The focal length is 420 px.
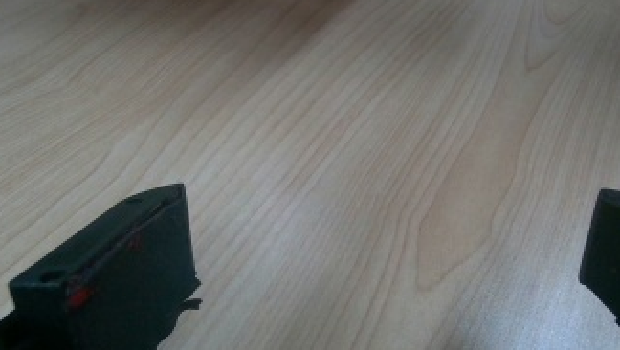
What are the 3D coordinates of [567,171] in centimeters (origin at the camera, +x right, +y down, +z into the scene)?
(10.1, -0.2, 15.3)

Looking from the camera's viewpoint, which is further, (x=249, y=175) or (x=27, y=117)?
(x=27, y=117)

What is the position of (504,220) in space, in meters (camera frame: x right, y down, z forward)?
(0.069, 0.016, 0.142)

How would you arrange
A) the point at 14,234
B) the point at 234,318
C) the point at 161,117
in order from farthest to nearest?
1. the point at 161,117
2. the point at 14,234
3. the point at 234,318

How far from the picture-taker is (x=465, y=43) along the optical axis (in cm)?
20.7

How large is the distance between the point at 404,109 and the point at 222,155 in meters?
0.079

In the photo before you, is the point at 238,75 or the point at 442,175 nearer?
the point at 442,175

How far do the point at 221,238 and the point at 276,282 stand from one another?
26 mm

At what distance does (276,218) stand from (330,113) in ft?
0.184

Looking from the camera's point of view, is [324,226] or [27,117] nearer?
[324,226]

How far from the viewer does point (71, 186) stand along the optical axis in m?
0.162

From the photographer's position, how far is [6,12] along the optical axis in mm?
237

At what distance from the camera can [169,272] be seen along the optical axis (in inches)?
3.24

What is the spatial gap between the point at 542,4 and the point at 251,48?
16.4 cm

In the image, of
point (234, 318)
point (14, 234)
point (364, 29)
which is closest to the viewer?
point (234, 318)

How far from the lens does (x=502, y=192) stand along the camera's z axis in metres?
0.149

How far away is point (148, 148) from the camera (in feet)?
0.564

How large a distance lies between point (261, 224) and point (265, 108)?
59 mm

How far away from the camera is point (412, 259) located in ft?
0.443

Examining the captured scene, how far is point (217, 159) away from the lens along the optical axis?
166mm

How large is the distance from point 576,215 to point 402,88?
0.089 m

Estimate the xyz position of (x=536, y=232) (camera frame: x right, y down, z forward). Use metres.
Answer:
(0.079, 0.020, 0.138)

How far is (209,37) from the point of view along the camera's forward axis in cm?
21.7
